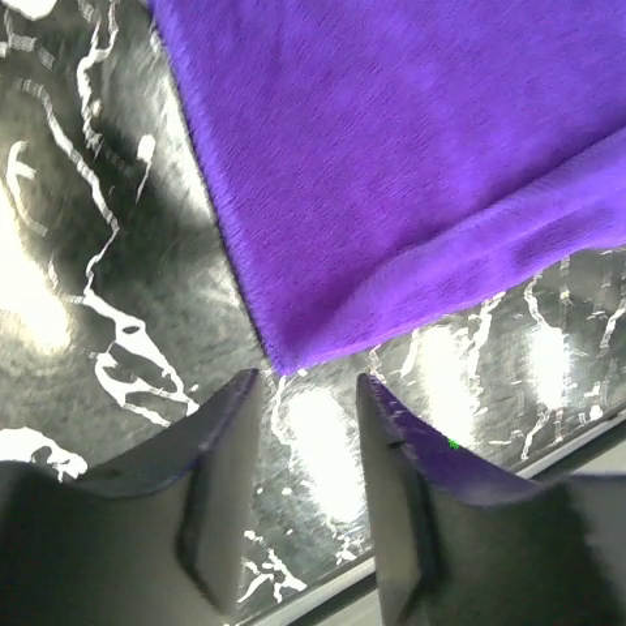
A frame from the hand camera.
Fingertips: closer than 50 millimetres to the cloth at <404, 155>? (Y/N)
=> N
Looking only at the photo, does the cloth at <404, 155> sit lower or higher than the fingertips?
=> higher
